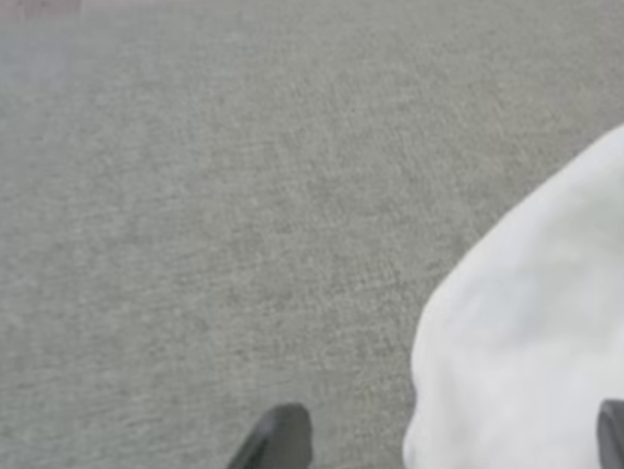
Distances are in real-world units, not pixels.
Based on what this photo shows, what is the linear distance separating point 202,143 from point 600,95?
0.102 metres

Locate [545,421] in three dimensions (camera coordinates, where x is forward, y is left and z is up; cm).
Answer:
(10.5, -3.5, -2.8)

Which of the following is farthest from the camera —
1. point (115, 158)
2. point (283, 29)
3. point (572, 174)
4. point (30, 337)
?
point (283, 29)

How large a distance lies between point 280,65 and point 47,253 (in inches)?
3.52

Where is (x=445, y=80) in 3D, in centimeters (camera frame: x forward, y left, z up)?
(20.3, -3.6, 4.1)

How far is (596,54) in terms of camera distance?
0.686 feet

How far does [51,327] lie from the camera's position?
0.475 feet

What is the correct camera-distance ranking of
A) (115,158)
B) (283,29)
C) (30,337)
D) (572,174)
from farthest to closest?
(283,29), (115,158), (30,337), (572,174)

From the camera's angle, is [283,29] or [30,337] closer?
[30,337]

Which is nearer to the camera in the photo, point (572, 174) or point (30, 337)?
point (572, 174)

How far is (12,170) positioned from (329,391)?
105 mm

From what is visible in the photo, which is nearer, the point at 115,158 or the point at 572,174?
the point at 572,174

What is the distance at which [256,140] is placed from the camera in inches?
7.38

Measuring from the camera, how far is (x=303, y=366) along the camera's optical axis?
5.08 inches

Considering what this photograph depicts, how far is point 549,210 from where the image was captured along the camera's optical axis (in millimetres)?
120

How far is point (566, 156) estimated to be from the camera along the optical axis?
0.553 ft

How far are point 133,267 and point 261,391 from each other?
0.143ft

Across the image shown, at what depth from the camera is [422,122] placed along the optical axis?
18.7 cm

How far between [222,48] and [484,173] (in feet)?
0.335

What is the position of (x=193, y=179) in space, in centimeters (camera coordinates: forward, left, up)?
(17.7, 2.6, 1.2)

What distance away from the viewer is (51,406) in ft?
0.426

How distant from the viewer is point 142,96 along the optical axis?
0.214 meters
